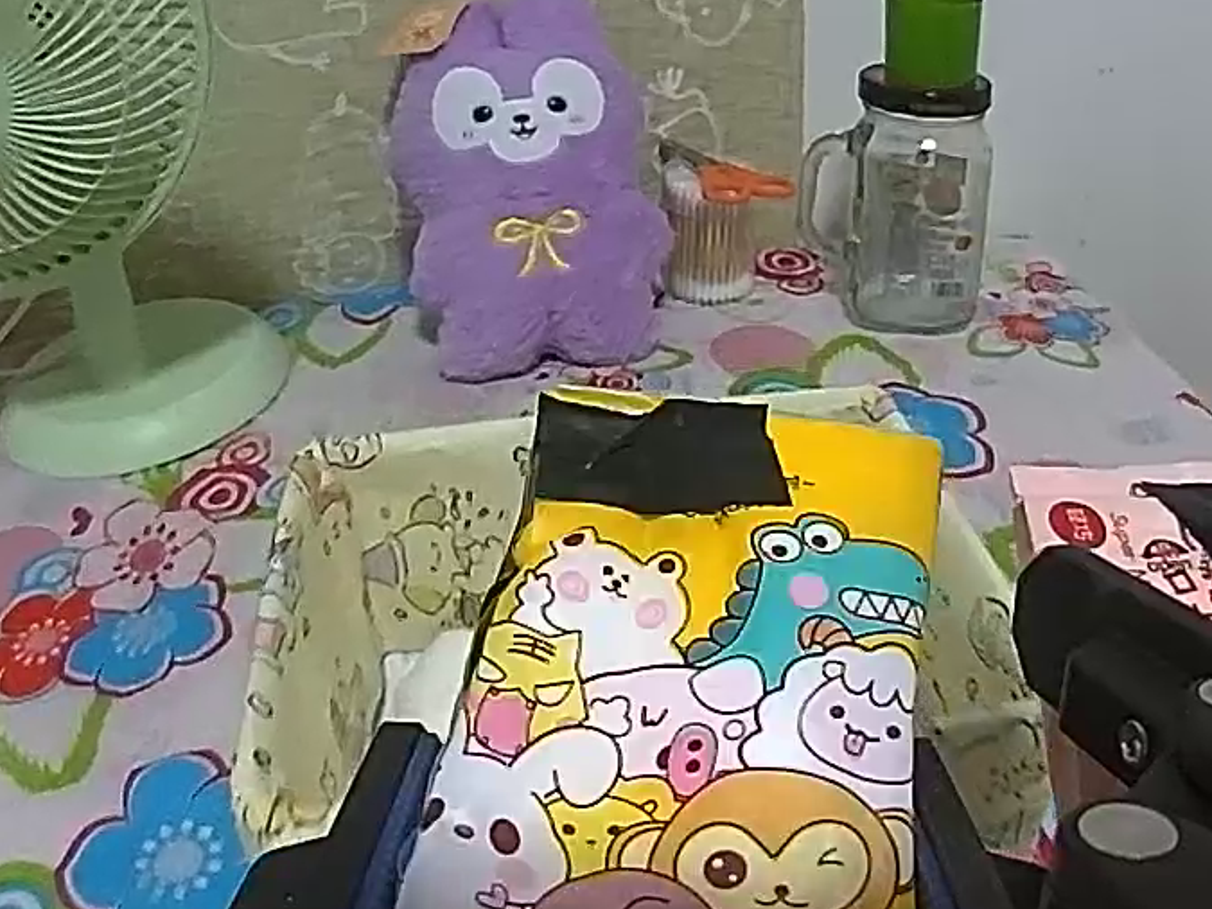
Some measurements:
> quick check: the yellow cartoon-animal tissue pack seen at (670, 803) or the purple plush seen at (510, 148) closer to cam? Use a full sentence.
Looking at the yellow cartoon-animal tissue pack seen at (670, 803) and the purple plush seen at (510, 148), what sits nearer the lens is the yellow cartoon-animal tissue pack.
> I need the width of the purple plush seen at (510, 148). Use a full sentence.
The true width of the purple plush seen at (510, 148) is 122 millimeters.
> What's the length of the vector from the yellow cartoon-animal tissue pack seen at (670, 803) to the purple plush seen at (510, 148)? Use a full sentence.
The yellow cartoon-animal tissue pack seen at (670, 803) and the purple plush seen at (510, 148) are 502 millimeters apart.
